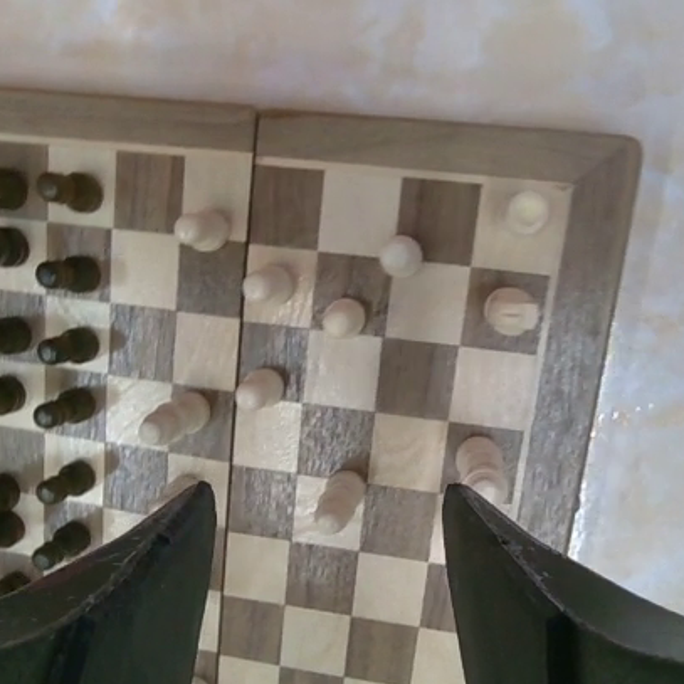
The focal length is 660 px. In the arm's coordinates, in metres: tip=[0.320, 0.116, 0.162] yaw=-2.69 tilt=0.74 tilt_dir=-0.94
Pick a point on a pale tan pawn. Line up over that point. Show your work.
Pale tan pawn: at (180, 419)
Where the gripper would land: (382, 416)
Error right in the image ~ -0.074 m
Error up in the image ~ 0.000 m
Image right, in the arm's axes = (cos(yaw), sin(yaw)) = (cos(-2.69), sin(-2.69)) = (-0.900, -0.436)
Image up, in the arm's axes = (-sin(yaw), cos(yaw)) = (0.436, -0.900)
Move = error right * image right + error up * image up = -0.074 * (-0.900, -0.436) + 0.000 * (0.436, -0.900) = (0.067, 0.032) m
New position = tip + move = (0.320, 0.116) + (0.067, 0.032) = (0.387, 0.148) m
Distance to move = sqrt(0.067**2 + 0.032**2) = 0.074 m
Lined up before the move (within 0.02 m)? 0.074 >= 0.02, so no
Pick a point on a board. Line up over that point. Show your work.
Board: at (330, 664)
Where the gripper would land: (382, 416)
Error right in the image ~ -0.022 m
Error up in the image ~ -0.115 m
Image right, in the arm's axes = (cos(yaw), sin(yaw)) = (cos(-2.69), sin(-2.69)) = (-0.900, -0.436)
Image up, in the arm's axes = (-sin(yaw), cos(yaw)) = (0.436, -0.900)
Move = error right * image right + error up * image up = -0.022 * (-0.900, -0.436) + (-0.115) * (0.436, -0.900) = (-0.030, 0.113) m
New position = tip + move = (0.320, 0.116) + (-0.030, 0.113) = (0.290, 0.229) m
Distance to move = sqrt((-0.030)**2 + 0.113**2) = 0.117 m
Lined up before the move (within 0.02 m)? 0.117 >= 0.02, so no
